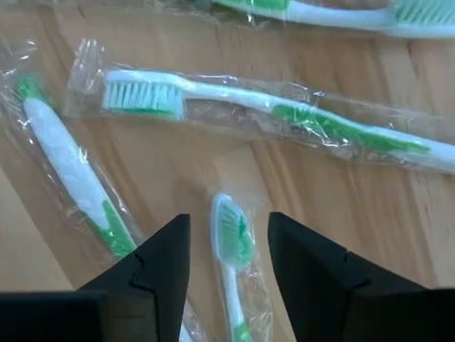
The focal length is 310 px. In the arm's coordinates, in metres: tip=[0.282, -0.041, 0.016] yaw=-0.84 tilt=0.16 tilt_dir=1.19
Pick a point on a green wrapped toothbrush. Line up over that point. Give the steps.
Green wrapped toothbrush: at (229, 249)
Spot straight below the gripper: (233, 204)
Gap right in the picture ≈ -0.002 m
Gap up in the picture ≈ -0.021 m
Picture right, in the arm's axes = (cos(yaw), sin(yaw)) = (cos(-0.84), sin(-0.84)) = (0.667, -0.745)
Picture up, in the arm's axes = (-sin(yaw), cos(yaw)) = (0.745, 0.667)
Move = gap right × picture right + gap up × picture up = -0.002 × (0.667, -0.745) + (-0.021) × (0.745, 0.667) = (-0.017, -0.013) m
Target = tip + move = (0.282, -0.041) + (-0.017, -0.013) = (0.265, -0.054) m
Distance to move = √((-0.017)² + (-0.013)²) = 0.021 m
Lined up to begin with (within 0.02 m)? 0.021 ≥ 0.02, so no
